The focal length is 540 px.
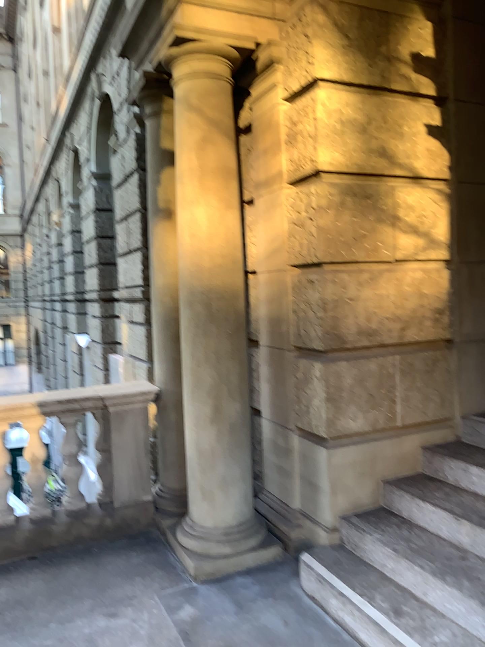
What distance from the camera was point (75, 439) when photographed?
12.0ft

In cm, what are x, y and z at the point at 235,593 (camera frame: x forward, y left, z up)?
(289, 4, -150)

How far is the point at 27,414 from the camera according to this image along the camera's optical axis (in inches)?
136

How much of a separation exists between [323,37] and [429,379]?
2.15 m

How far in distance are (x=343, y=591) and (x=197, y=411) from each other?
1234mm

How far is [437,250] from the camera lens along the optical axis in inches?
136

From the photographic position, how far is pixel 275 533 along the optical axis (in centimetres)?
335

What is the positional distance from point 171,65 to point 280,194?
0.99 m

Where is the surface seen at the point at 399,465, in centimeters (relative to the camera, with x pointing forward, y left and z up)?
(332, -98, -92)

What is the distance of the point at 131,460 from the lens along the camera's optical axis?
3711 mm

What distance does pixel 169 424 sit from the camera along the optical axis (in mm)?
3836

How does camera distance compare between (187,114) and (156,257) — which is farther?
(156,257)

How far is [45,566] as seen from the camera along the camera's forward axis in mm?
3264

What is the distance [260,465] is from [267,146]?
2131 millimetres

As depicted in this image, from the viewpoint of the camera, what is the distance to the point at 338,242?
3.11m

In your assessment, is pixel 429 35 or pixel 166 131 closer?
pixel 429 35

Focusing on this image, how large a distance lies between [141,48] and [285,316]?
2.10 meters

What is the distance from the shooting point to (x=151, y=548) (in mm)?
3471

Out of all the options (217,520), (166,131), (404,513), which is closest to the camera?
(404,513)

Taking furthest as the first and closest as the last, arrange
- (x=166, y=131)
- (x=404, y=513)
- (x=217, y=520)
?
(x=166, y=131) → (x=217, y=520) → (x=404, y=513)

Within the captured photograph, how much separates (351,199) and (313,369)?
1012 millimetres

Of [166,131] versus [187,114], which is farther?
[166,131]

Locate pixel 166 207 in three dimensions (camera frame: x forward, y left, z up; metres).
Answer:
(3.76, 0.52, 0.77)
